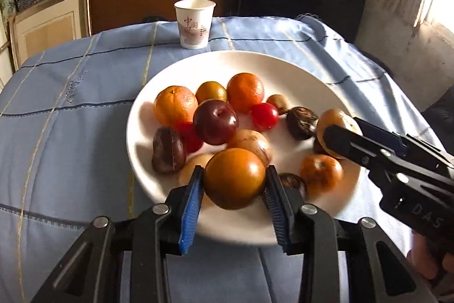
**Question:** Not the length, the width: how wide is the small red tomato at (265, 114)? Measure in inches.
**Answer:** 1.2 in.

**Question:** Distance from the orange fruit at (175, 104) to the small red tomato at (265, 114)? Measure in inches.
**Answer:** 3.7 in.

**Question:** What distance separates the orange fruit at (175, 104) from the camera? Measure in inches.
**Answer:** 7.6 in.

